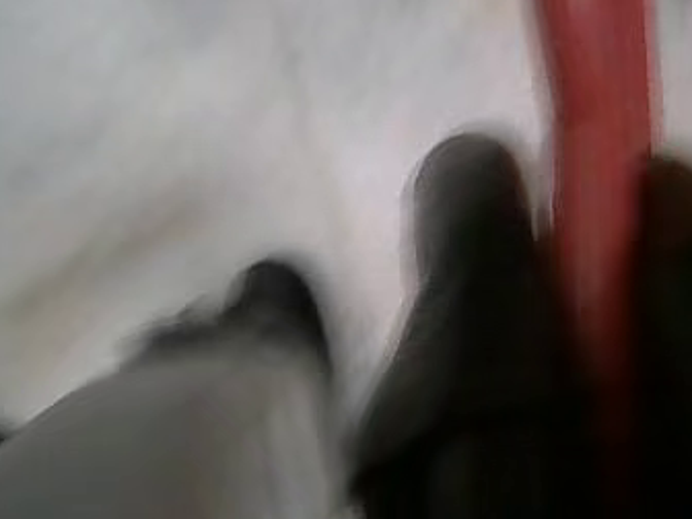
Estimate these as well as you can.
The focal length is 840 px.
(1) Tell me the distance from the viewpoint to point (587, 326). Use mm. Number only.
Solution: 69
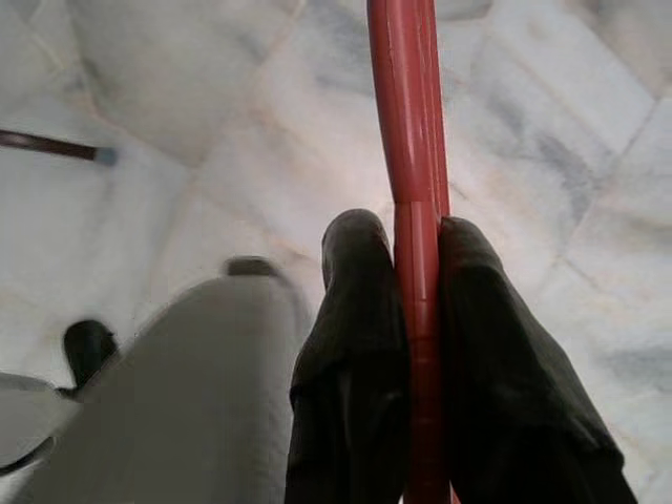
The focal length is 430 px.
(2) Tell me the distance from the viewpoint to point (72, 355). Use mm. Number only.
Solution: 569
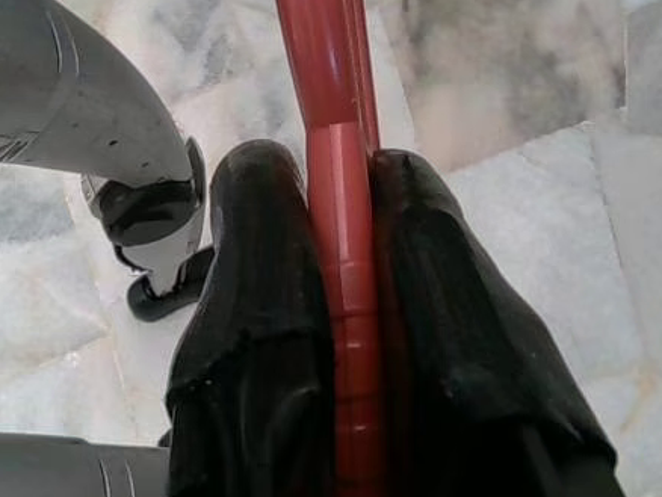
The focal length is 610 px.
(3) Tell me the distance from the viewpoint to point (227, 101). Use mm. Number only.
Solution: 874
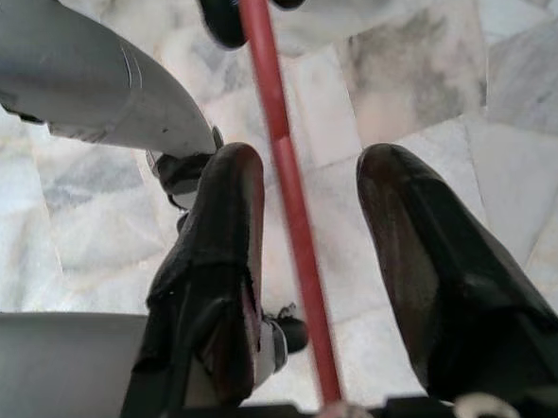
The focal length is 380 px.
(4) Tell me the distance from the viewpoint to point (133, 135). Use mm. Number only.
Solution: 345
